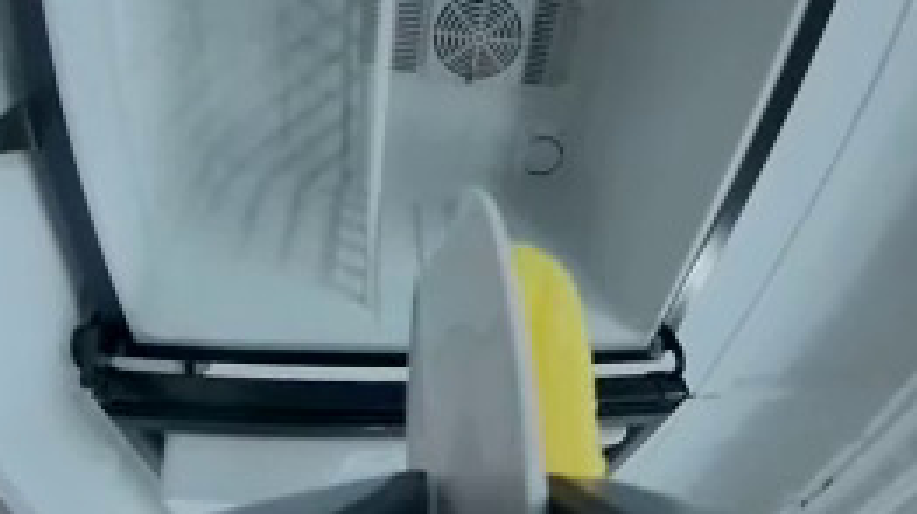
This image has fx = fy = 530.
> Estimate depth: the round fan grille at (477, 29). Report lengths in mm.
452
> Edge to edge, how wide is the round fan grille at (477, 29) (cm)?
8.1
